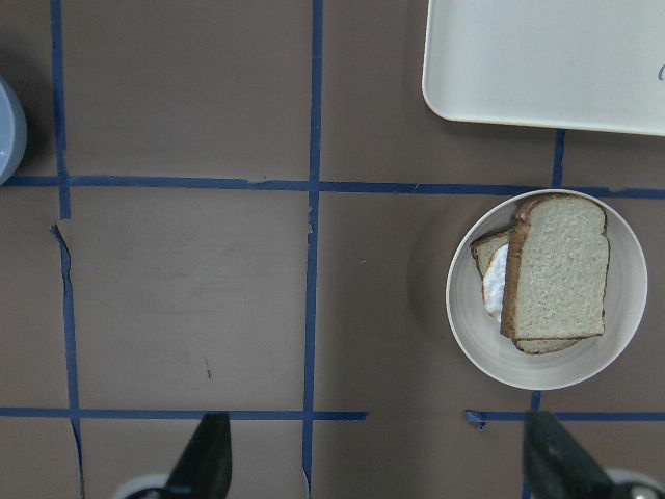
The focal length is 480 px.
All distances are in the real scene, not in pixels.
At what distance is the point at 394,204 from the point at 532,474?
356mm

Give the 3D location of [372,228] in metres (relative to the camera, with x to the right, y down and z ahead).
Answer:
(0.037, -0.023, 0.480)

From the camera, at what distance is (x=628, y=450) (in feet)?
1.724

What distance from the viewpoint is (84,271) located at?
0.476 meters

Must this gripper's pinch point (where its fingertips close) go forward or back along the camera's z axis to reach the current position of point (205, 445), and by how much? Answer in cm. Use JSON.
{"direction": "back", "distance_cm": 3.5}

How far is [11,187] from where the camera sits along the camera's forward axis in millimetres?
461

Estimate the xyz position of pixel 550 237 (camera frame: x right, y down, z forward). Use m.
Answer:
(0.198, -0.013, 0.445)

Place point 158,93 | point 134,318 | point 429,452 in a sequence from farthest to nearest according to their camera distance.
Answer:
point 429,452, point 134,318, point 158,93

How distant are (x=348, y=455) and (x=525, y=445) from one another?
0.404 metres

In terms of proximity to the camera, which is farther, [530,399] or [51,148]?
[530,399]

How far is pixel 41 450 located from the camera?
1.646 ft

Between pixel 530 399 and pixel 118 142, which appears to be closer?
pixel 118 142

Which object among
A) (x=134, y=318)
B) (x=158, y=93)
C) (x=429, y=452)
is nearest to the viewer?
(x=158, y=93)

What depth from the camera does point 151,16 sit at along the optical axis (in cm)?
44.4

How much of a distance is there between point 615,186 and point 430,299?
0.218m

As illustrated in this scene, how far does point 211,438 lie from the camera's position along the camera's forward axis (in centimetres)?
12.9

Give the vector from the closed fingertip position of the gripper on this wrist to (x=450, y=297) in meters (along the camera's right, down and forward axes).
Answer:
(0.099, -0.013, 0.306)

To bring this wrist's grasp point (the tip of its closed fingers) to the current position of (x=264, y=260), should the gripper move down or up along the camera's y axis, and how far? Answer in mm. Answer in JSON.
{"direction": "up", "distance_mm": 49}

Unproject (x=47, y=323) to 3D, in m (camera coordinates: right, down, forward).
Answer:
(-0.289, 0.073, 0.482)

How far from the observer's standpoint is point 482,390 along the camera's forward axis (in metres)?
0.510

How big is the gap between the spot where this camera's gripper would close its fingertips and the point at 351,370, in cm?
34.7

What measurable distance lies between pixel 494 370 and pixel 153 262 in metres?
0.356

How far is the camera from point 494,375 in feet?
1.569

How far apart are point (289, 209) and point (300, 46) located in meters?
0.153

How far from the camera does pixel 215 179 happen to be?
0.467 meters

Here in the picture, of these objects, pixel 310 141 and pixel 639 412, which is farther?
pixel 639 412

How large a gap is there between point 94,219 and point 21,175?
79 mm
